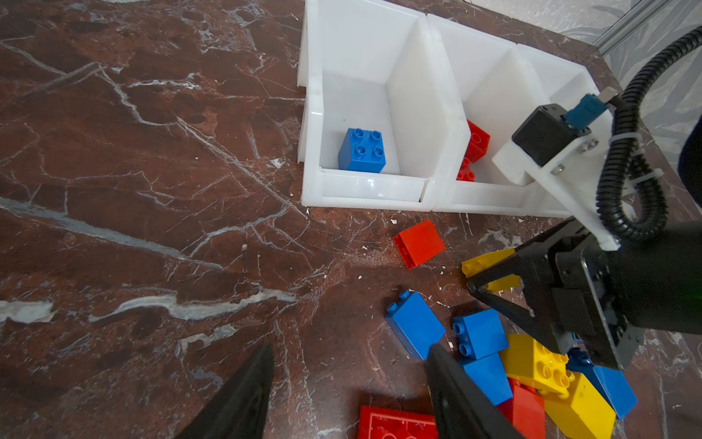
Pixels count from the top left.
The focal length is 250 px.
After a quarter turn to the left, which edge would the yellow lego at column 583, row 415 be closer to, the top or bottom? top
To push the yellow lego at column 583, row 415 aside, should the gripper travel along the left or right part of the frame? right
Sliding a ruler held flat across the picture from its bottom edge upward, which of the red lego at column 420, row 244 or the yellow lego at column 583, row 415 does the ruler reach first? the yellow lego
